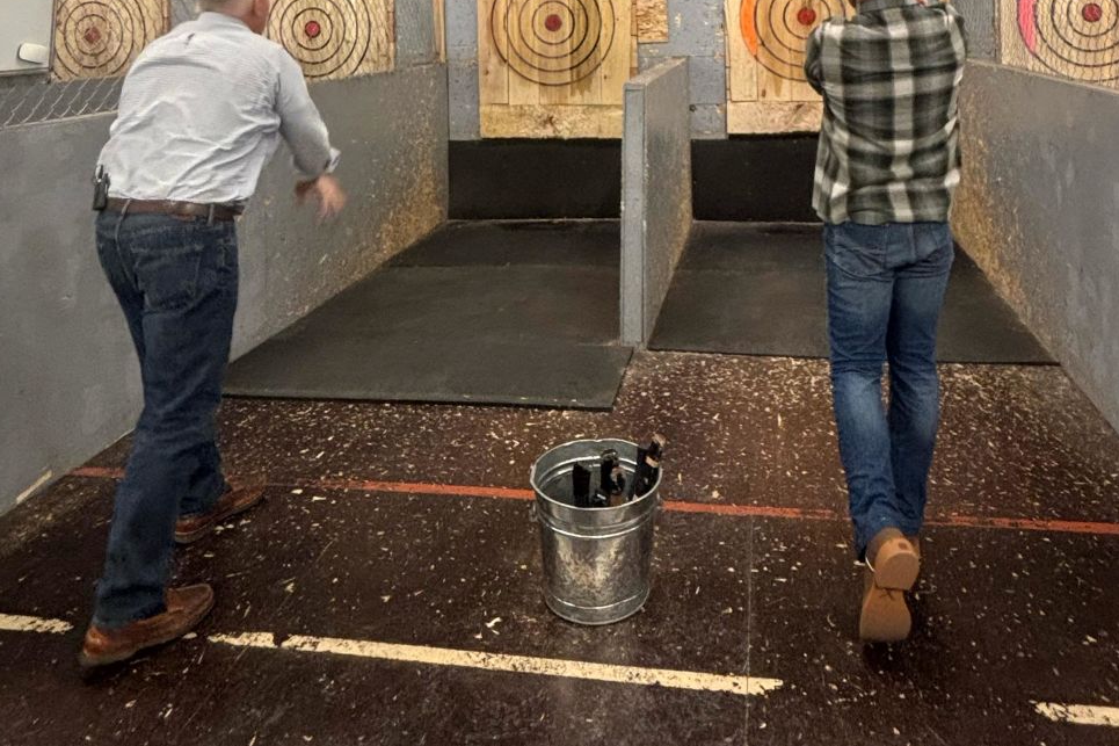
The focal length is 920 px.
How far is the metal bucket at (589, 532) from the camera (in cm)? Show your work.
Opposite edges: (598, 438), (598, 626)
True size ≈ 38.1 cm
Size in pixels = 626 − 438 = 188 px
Distance from the camera = focal length × true size / size in pixels = 920 × 38.1 / 188 = 186.4 cm
